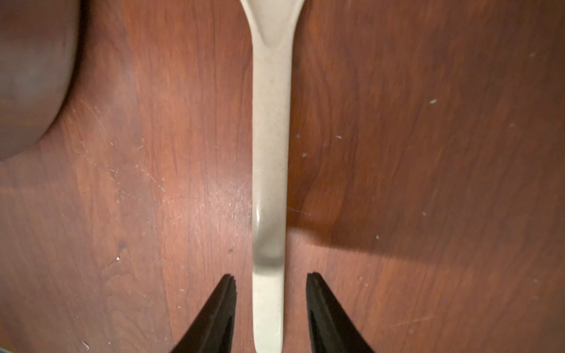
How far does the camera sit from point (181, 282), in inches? approx. 5.7 in
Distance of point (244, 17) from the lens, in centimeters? approx. 8.6 cm
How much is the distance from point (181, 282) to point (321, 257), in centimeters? approx. 10.3 cm
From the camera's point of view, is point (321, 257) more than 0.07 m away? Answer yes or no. yes
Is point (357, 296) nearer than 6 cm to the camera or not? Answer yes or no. no
